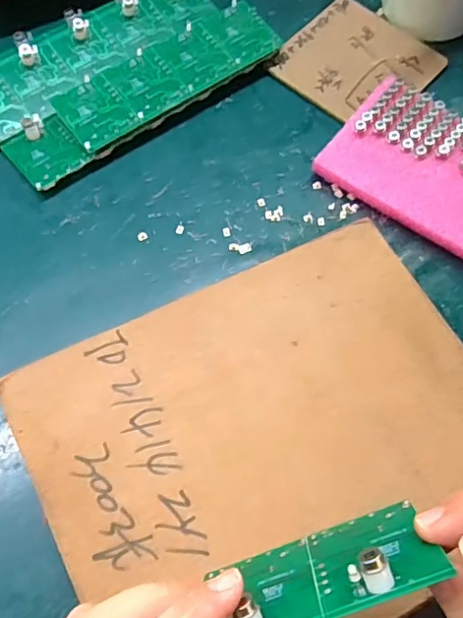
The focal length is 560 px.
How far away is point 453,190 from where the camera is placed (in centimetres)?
40.5

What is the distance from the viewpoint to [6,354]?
14.09 inches

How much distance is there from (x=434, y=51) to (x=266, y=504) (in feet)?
1.317

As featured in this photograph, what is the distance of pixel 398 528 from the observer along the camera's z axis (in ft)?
0.667

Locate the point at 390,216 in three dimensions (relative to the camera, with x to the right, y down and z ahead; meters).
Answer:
(0.114, -0.066, 0.399)

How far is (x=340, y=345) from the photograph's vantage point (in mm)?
340

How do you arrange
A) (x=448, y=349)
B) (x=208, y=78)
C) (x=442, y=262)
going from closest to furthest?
(x=448, y=349)
(x=442, y=262)
(x=208, y=78)

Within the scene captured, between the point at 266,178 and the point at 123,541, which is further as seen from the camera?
the point at 266,178

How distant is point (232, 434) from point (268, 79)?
0.986 feet

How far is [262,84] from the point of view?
46.6 centimetres

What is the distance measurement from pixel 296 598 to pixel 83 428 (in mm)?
170

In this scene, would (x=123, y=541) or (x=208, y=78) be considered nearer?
(x=123, y=541)

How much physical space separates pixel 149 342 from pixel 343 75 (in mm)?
284

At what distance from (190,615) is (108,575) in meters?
0.133

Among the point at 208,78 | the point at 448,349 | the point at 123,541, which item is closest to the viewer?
the point at 123,541

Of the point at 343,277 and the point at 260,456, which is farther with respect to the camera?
the point at 343,277

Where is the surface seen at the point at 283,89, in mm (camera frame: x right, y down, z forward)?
(43, -177, 463)

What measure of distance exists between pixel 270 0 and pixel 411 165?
21.9 centimetres

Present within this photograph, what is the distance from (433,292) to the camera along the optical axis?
1.261 feet

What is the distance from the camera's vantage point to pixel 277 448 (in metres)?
0.309

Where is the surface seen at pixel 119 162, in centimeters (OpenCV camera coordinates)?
(-8.2, -10.7, 42.6)

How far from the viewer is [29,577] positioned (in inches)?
11.87

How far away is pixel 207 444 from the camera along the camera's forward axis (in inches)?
12.31
